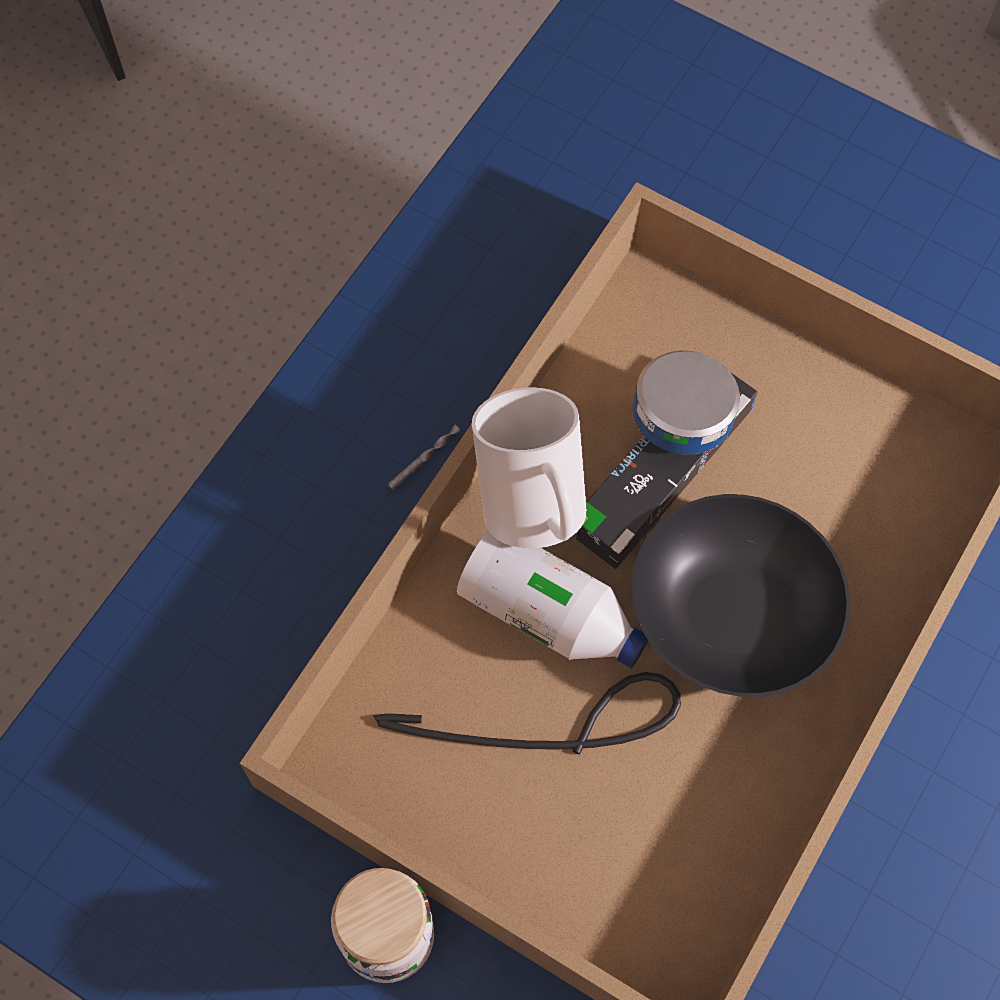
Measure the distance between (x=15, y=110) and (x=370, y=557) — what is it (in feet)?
5.198

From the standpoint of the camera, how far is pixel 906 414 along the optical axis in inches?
55.99

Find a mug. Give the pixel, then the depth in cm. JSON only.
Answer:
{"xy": [530, 479], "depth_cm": 124.6}

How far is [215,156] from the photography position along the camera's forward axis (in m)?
2.608

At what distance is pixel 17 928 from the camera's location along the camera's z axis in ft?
4.108

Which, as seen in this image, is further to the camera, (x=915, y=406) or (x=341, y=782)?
(x=915, y=406)

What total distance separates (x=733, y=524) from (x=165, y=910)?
21.41 inches

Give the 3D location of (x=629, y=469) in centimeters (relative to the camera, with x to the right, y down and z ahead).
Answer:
(10.7, -2.5, 136.0)

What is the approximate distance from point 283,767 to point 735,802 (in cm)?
35.6

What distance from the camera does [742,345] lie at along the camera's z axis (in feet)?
4.749

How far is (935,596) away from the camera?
4.388 feet

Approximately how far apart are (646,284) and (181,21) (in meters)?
1.523

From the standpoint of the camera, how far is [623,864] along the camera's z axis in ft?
4.168

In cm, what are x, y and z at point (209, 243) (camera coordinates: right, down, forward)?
(-44.9, -39.6, 254.6)

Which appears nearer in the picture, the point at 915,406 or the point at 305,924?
the point at 305,924

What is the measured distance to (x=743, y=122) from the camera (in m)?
1.543

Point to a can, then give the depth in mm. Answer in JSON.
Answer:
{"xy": [685, 402], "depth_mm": 1338}

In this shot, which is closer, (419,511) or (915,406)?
(419,511)

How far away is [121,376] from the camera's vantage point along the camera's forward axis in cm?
245.5
